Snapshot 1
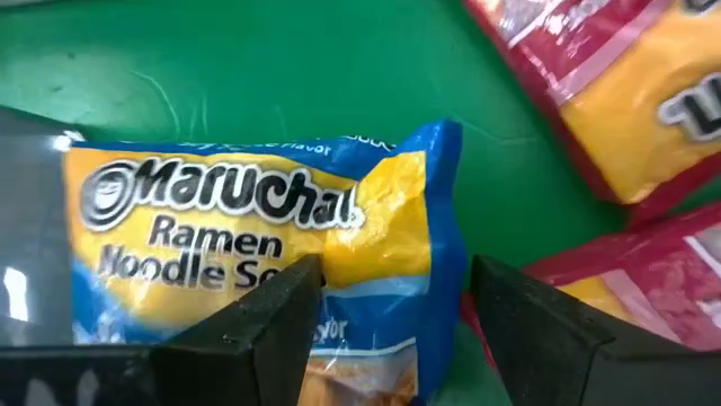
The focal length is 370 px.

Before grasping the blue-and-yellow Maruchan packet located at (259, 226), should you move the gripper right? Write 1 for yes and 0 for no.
0

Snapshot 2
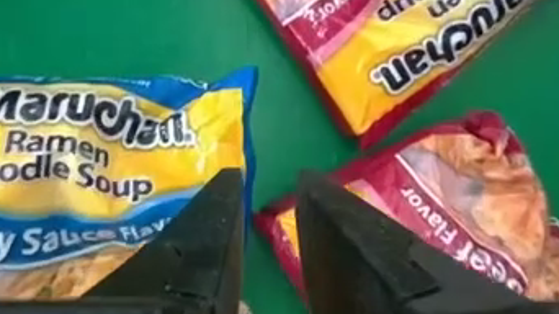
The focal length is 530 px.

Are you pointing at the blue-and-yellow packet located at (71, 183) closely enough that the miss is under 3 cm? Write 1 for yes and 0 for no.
0

